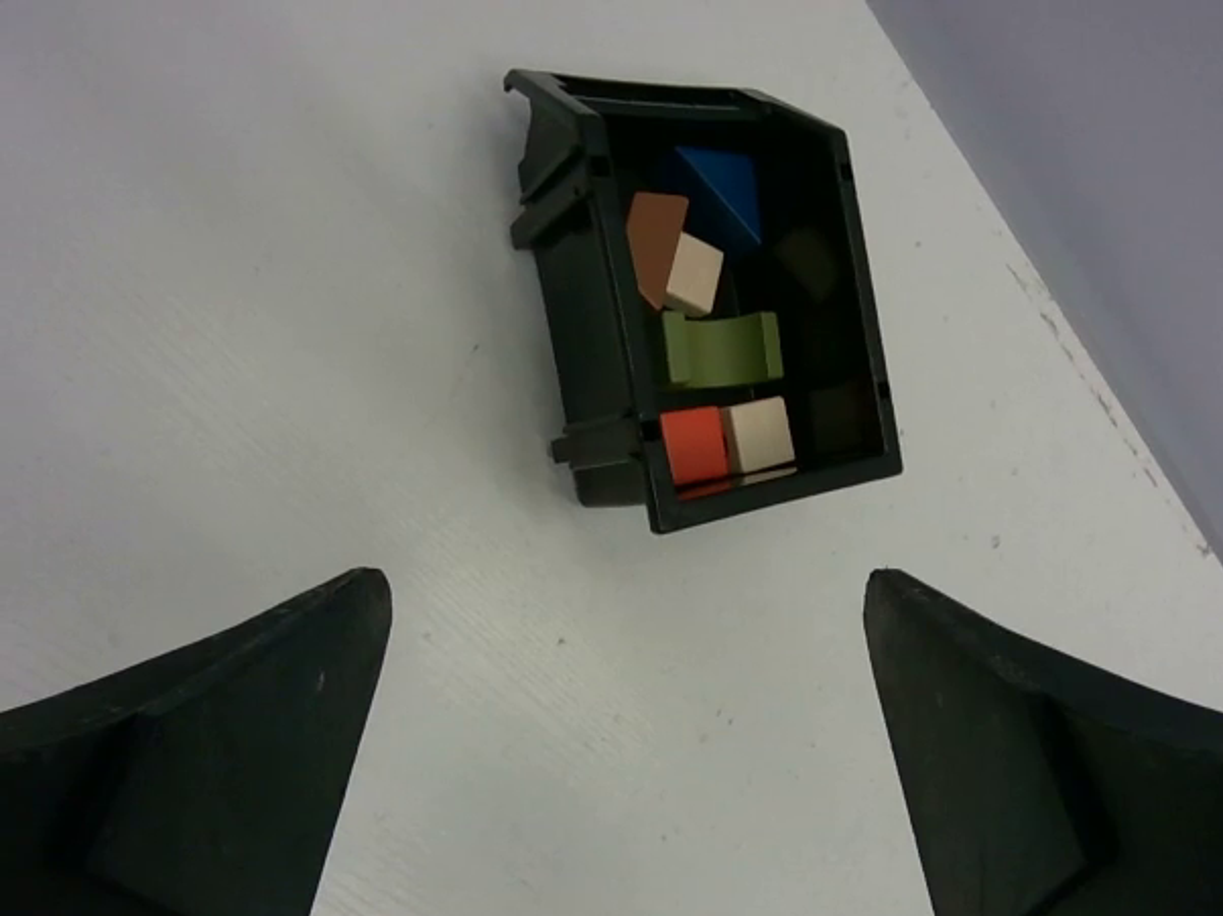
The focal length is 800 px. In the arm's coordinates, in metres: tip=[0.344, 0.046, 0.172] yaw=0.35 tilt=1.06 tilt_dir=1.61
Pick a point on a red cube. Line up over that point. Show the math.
Red cube: at (691, 445)
Spot straight below the gripper: (410, 612)
Offset right in the image ~ 0.099 m
Offset up in the image ~ 0.067 m
Image right, in the arm's axes = (cos(yaw), sin(yaw)) = (cos(0.35), sin(0.35)) = (0.939, 0.343)
Image up, in the arm's axes = (-sin(yaw), cos(yaw)) = (-0.343, 0.939)
Move = offset right * image right + offset up * image up = 0.099 * (0.939, 0.343) + 0.067 * (-0.343, 0.939) = (0.070, 0.097) m
Target = tip + move = (0.344, 0.046) + (0.070, 0.097) = (0.414, 0.143) m
Length of the move = sqrt(0.070**2 + 0.097**2) = 0.120 m
Lined up already (within 0.02 m)? 0.120 >= 0.02, so no
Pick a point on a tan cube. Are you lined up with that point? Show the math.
Tan cube: at (762, 431)
Spot straight below the gripper: (410, 612)
Offset right in the image ~ 0.134 m
Offset up in the image ~ 0.077 m
Image right, in the arm's axes = (cos(yaw), sin(yaw)) = (cos(0.35), sin(0.35)) = (0.939, 0.343)
Image up, in the arm's axes = (-sin(yaw), cos(yaw)) = (-0.343, 0.939)
Move = offset right * image right + offset up * image up = 0.134 * (0.939, 0.343) + 0.077 * (-0.343, 0.939) = (0.099, 0.118) m
Target = tip + move = (0.344, 0.046) + (0.099, 0.118) = (0.443, 0.164) m
Length of the move = sqrt(0.099**2 + 0.118**2) = 0.154 m
Lined up (within 0.02 m)? 0.154 >= 0.02, so no
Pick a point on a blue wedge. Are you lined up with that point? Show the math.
Blue wedge: at (722, 193)
Spot straight below the gripper: (410, 612)
Offset right in the image ~ 0.115 m
Offset up in the image ~ 0.180 m
Image right, in the arm's axes = (cos(yaw), sin(yaw)) = (cos(0.35), sin(0.35)) = (0.939, 0.343)
Image up, in the arm's axes = (-sin(yaw), cos(yaw)) = (-0.343, 0.939)
Move = offset right * image right + offset up * image up = 0.115 * (0.939, 0.343) + 0.180 * (-0.343, 0.939) = (0.046, 0.208) m
Target = tip + move = (0.344, 0.046) + (0.046, 0.208) = (0.390, 0.254) m
Length of the move = sqrt(0.046**2 + 0.208**2) = 0.213 m
Lined up (within 0.02 m)? 0.213 >= 0.02, so no
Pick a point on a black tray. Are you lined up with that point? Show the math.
Black tray: at (580, 305)
Spot straight below the gripper: (410, 612)
Offset right in the image ~ 0.047 m
Offset up in the image ~ 0.114 m
Image right, in the arm's axes = (cos(yaw), sin(yaw)) = (cos(0.35), sin(0.35)) = (0.939, 0.343)
Image up, in the arm's axes = (-sin(yaw), cos(yaw)) = (-0.343, 0.939)
Move = offset right * image right + offset up * image up = 0.047 * (0.939, 0.343) + 0.114 * (-0.343, 0.939) = (0.005, 0.123) m
Target = tip + move = (0.344, 0.046) + (0.005, 0.123) = (0.349, 0.169) m
Length of the move = sqrt(0.005**2 + 0.123**2) = 0.123 m
Lined up (within 0.02 m)? 0.123 >= 0.02, so no
